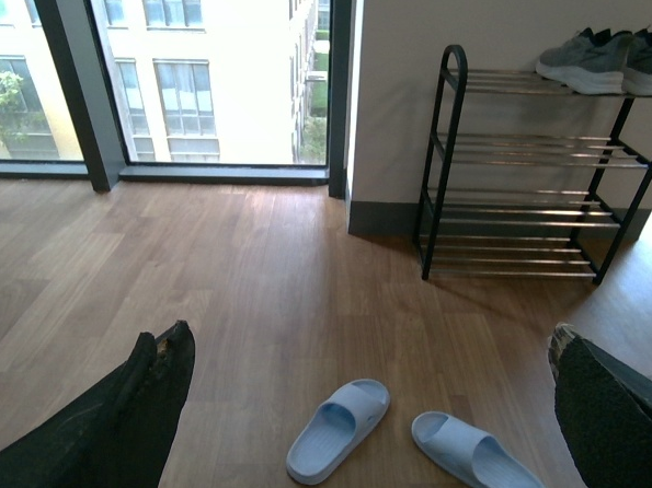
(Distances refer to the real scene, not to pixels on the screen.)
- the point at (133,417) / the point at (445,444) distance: 66.4 cm
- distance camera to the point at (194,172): 152.6 cm
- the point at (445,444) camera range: 64.3 cm
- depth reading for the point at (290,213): 131.1 cm
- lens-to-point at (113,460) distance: 6.9 cm
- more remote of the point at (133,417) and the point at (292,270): the point at (292,270)
